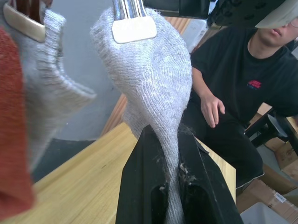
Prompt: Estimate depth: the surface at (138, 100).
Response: 7.7 cm.

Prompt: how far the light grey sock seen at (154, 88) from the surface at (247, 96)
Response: 93.0 cm.

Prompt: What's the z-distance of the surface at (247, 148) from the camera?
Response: 86.1 cm.

